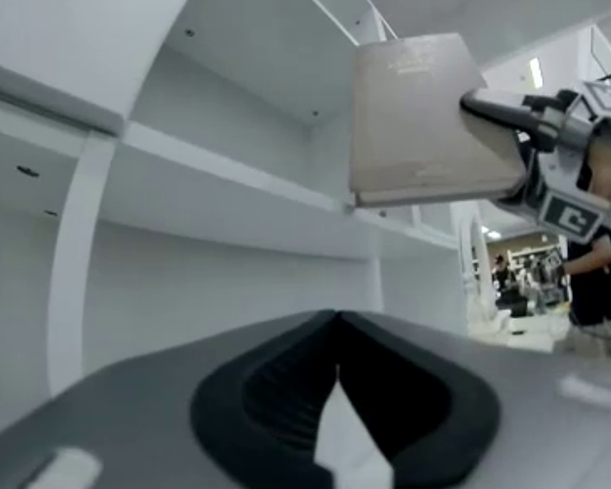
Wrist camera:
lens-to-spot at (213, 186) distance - 18.4 centimeters
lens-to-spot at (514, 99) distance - 17.4 centimeters
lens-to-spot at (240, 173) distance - 17.9 centimeters
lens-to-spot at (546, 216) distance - 17.6 centimeters
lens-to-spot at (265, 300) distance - 49.1 centimeters
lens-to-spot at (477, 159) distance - 19.7 centimeters
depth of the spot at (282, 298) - 52.0 centimeters
